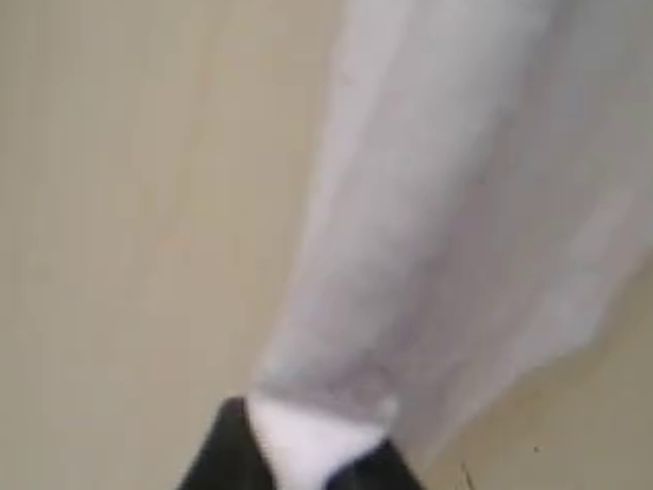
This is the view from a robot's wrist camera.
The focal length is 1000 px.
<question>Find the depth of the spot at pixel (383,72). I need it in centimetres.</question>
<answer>30.9 cm</answer>
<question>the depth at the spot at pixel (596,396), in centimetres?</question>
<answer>32.3 cm</answer>
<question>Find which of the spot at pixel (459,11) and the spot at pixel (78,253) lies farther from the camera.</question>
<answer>the spot at pixel (78,253)</answer>
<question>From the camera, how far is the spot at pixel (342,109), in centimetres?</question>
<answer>32.6 cm</answer>
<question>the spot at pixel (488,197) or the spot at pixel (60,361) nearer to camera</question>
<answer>the spot at pixel (488,197)</answer>
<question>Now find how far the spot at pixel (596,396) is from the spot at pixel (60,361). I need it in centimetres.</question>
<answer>25.0 cm</answer>
